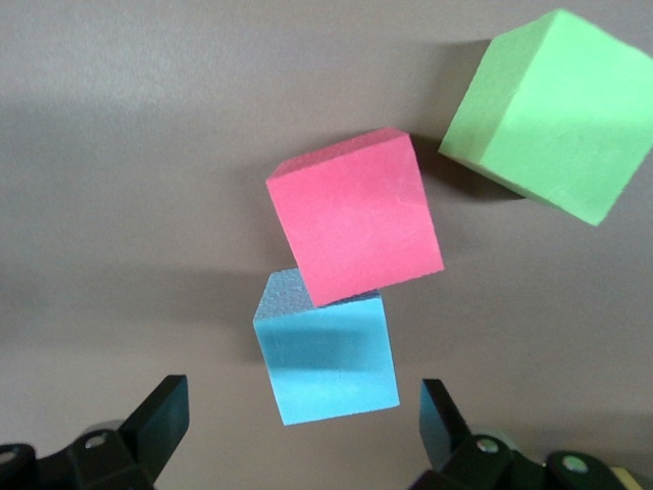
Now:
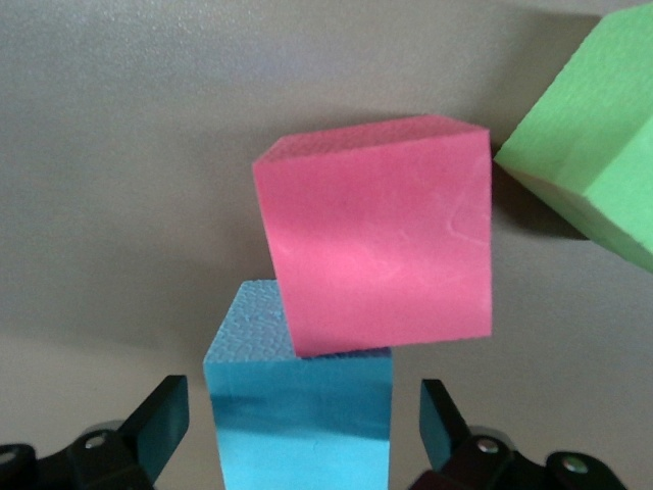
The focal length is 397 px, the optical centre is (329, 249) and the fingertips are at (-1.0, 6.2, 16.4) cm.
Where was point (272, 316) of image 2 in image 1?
[296, 290]
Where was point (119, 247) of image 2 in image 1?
[180, 266]
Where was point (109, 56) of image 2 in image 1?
[156, 128]
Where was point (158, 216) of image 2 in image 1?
[206, 238]
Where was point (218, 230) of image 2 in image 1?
[251, 240]
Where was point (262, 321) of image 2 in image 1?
[289, 293]
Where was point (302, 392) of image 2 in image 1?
[324, 332]
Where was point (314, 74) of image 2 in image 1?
[298, 114]
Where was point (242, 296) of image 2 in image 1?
[272, 282]
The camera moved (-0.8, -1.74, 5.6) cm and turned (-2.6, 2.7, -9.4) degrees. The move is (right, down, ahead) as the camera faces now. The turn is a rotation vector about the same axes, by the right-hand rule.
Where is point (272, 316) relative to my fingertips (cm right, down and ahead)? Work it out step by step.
Same point in image 1: (296, 290)
Lens distortion: small
Without the rotation = (296, 290) rotated by (2.6, -2.7, 9.4) degrees = (272, 265)
Parallax in y = 265 - 316 = -51 px
Pixels from centre = 265 - 249 = 16 px
Depth = (focal length * move down - pixels from centre * move ahead) / parallax = (397 * (-1.74) - 16 * 5.6) / (-51) = (-690.78 - 89.6) / (-51) = -780.38 / (-51) = 15.3 cm
Right of the camera = (x - centre x) * depth / focal length = (272 - 329) * 15.3 / 397 = -2.2 cm
Down from the camera = (y - centre y) * depth / focal length = (316 - 249) * 15.3 / 397 = 2.6 cm
From the fingertips = (right, down, depth) - fingertips = (-2.2, 2.6, 15.3) - (-1.0, 6.2, 16.4) = (-1.2, -3.6, -1.1) cm
Between the fingers? no
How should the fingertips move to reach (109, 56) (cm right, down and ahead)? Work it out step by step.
Same point in image 1: (156, 128)
Lens distortion: small
Without the rotation = (156, 128) rotated by (2.6, -2.7, 9.4) degrees = (155, 76)
Parallax in x = 155 - 109 = 46 px
Pixels from centre = 155 - 329 = -174 px
Depth = (focal length * move right - pixels from centre * move ahead) / parallax = (397 * (-0.8) - (-174) * 5.6) / 46 = (-317.6 - (-974.4)) / 46 = 656.8 / 46 = 14.3 cm
Right of the camera = (x - centre x) * depth / focal length = (109 - 329) * 14.3 / 397 = -7.9 cm
Down from the camera = (y - centre y) * depth / focal length = (56 - 249) * 14.3 / 397 = -7.0 cm
From the fingertips = (right, down, depth) - fingertips = (-7.9, -7.0, 14.3) - (-1.0, 6.2, 16.4) = (-6.9, -13.2, -2.1) cm
Between the fingers? no
